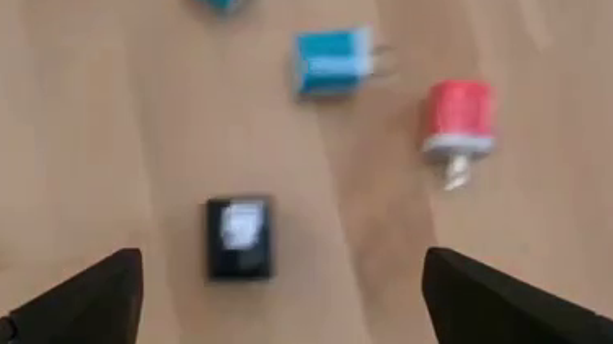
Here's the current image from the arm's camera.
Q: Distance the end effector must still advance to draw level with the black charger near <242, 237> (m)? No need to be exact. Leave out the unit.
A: 0.11
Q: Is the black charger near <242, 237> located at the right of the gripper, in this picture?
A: No.
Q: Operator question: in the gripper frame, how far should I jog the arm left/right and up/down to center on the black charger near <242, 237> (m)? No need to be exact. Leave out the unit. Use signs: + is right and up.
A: -0.01, -0.05
